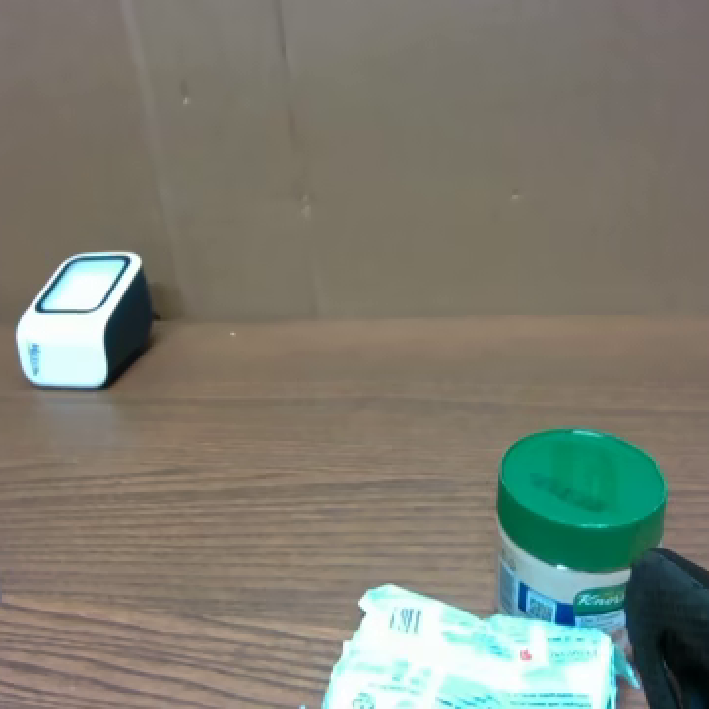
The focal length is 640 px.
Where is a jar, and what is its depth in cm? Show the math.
Location: (580, 505)
Endpoints: (559, 622), (593, 432)
Size in the image = sqrt((593 - 559)^2 + (622 - 432)^2) = 193 px
Actual size ≈ 8.1 cm
Distance = focal length * actual size / size in the image = 640 * 8.1 / 193 = 26.9 cm
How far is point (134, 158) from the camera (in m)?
0.63
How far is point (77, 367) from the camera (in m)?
0.56
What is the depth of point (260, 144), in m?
0.59
